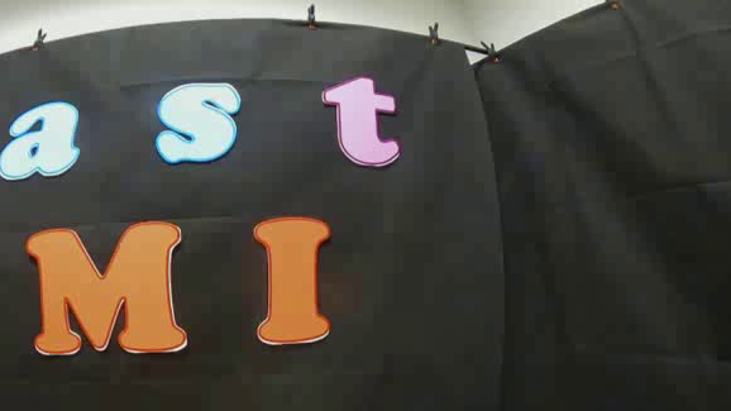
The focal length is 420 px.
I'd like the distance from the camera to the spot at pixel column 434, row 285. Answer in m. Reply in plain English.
Measured from the camera, the spot at pixel column 434, row 285 is 0.942 metres away.
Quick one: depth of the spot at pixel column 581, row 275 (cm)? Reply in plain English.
The distance from the camera to the spot at pixel column 581, row 275 is 80.5 centimetres.
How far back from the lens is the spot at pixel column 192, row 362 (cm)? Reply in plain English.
Relative to the camera, the spot at pixel column 192, row 362 sits at a depth of 73.3 centimetres.
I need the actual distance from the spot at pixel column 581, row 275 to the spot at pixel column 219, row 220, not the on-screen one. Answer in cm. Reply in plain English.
The segment joining the spot at pixel column 581, row 275 and the spot at pixel column 219, row 220 has a length of 80.1 centimetres.
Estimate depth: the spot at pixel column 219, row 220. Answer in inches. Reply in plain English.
In this image, the depth of the spot at pixel column 219, row 220 is roughly 32.4 inches.
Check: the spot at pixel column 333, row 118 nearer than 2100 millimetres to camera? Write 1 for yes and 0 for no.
1
